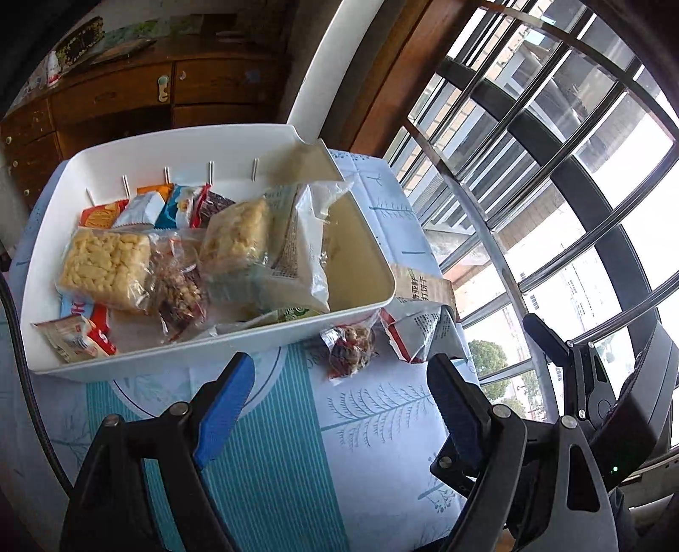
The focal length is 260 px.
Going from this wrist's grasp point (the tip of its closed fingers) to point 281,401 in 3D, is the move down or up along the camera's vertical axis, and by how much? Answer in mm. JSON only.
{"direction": "down", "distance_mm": 69}

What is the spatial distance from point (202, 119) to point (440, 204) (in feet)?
3.48

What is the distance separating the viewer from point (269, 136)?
275 millimetres

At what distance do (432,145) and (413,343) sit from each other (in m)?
0.44

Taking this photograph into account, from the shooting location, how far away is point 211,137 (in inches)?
9.53

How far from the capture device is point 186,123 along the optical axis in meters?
0.62

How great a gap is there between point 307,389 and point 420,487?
6.78 inches

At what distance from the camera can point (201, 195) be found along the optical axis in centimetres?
25.5

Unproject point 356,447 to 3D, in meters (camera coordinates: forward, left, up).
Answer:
(0.219, -0.018, -0.154)

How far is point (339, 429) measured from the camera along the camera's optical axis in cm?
22.4

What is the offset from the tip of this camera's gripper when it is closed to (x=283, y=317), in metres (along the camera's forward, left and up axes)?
(0.061, 0.040, 0.013)

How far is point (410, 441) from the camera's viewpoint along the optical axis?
239mm

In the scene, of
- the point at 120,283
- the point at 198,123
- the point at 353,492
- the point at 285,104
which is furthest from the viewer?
the point at 198,123

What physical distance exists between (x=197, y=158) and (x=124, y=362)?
25.0cm

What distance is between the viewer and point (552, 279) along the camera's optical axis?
0.29 meters

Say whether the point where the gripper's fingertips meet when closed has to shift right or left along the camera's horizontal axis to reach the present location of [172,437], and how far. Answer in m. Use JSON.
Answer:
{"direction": "left", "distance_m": 0.049}

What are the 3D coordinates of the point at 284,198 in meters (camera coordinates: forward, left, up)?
(0.239, 0.051, 0.086)

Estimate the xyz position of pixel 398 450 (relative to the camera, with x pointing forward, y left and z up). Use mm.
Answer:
(230, -63, -170)

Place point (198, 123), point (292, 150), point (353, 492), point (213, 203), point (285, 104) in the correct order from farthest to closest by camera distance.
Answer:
point (198, 123) > point (285, 104) > point (292, 150) > point (213, 203) > point (353, 492)

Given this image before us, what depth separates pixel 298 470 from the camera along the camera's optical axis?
0.630 feet

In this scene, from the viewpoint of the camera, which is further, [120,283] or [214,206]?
[214,206]

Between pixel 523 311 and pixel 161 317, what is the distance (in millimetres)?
445

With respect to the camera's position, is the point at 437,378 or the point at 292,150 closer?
the point at 437,378

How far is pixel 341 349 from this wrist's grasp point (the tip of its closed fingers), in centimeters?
9.9

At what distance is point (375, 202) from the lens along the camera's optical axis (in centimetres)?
39.6

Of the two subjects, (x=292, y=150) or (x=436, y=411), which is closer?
(x=436, y=411)

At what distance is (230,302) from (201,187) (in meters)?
0.16
